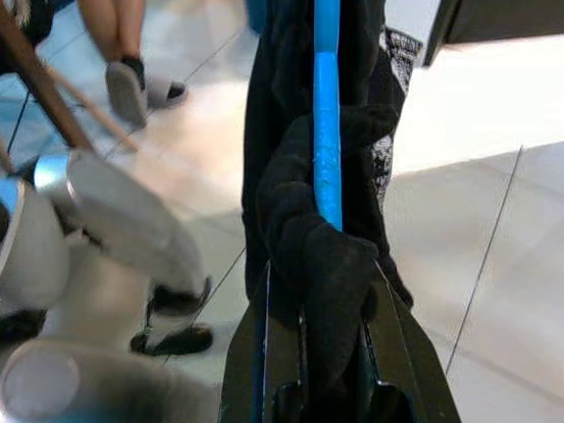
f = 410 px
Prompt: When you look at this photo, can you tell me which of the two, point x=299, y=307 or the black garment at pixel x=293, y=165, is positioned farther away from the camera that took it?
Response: the black garment at pixel x=293, y=165

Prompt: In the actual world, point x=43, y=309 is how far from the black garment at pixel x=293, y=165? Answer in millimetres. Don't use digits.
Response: three hundred fifty millimetres

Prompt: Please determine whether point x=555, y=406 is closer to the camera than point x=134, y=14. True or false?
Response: true

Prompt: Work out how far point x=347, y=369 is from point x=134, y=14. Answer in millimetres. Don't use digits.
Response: one thousand two hundred seventy millimetres

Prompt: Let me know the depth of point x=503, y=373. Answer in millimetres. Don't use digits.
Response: eight hundred twenty-eight millimetres

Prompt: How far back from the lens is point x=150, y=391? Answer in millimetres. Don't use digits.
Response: four hundred three millimetres

